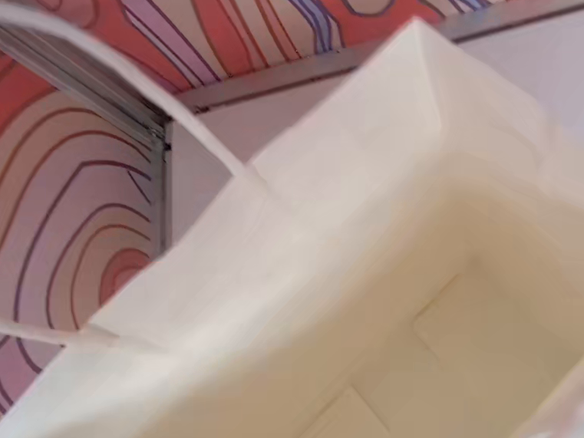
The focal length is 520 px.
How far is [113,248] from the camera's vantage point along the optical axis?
53.7cm

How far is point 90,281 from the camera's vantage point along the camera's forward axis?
503 millimetres

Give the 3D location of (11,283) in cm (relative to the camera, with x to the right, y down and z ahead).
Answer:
(-21.9, 5.1, 43.0)

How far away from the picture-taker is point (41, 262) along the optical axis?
45.8cm

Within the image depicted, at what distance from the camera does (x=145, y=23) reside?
49.5 cm

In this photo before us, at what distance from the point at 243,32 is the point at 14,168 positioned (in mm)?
225

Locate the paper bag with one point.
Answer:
[322, 343]

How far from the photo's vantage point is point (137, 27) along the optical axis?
0.50 meters

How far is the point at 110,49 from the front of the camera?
1.684 feet

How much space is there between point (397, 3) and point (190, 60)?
0.21 metres

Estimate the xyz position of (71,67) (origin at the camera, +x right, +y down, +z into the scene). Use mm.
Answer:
(-196, -124, 509)

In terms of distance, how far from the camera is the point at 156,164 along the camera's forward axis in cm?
59.6

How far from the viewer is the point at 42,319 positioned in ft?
1.47

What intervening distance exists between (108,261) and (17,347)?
0.12 meters
